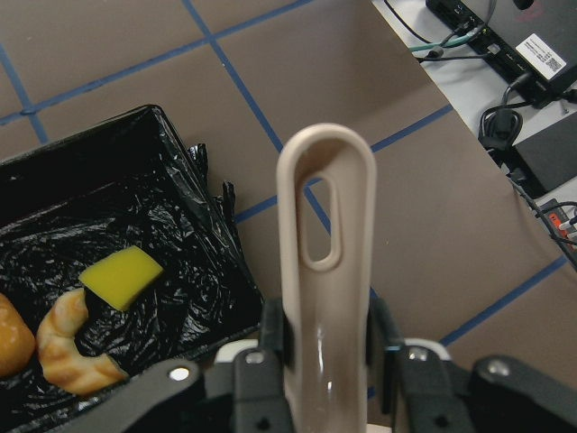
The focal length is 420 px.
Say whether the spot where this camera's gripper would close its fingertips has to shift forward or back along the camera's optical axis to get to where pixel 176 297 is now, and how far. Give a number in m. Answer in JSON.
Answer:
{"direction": "forward", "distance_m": 0.274}

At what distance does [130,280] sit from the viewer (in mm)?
414

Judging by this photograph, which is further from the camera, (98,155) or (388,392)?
(98,155)

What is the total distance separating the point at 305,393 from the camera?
163mm

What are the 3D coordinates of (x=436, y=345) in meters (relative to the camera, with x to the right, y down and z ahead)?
(0.038, 0.035, 0.113)

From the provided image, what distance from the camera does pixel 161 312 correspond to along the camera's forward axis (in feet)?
1.402

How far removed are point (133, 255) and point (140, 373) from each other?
0.373ft

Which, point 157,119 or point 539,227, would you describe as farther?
point 539,227

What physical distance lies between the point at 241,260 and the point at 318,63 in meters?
0.318

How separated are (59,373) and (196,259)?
16.4 centimetres

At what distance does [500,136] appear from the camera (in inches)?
23.80

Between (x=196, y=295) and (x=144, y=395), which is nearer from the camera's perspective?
(x=144, y=395)

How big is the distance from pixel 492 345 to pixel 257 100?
398 mm

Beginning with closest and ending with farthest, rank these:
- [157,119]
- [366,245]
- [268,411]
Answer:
1. [268,411]
2. [366,245]
3. [157,119]

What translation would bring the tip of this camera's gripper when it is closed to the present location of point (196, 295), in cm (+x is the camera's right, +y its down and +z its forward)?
(-11.4, 4.4, 27.7)

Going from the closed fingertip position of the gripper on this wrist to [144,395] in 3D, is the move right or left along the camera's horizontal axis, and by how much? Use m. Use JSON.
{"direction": "left", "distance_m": 0.045}

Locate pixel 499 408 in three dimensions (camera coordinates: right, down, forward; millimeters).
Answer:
(48, 45, 99)

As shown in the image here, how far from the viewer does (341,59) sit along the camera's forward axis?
56.1cm

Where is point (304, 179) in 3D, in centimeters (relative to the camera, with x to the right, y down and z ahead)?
(0.3, -1.2, 14.5)

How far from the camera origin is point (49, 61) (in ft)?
1.681

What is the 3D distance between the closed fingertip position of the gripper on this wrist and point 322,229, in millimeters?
328

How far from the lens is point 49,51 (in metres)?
0.517

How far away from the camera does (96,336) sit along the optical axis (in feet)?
1.361

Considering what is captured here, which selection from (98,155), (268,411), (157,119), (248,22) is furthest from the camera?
(248,22)

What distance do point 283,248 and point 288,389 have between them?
5.2cm

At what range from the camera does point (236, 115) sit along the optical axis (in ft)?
1.700
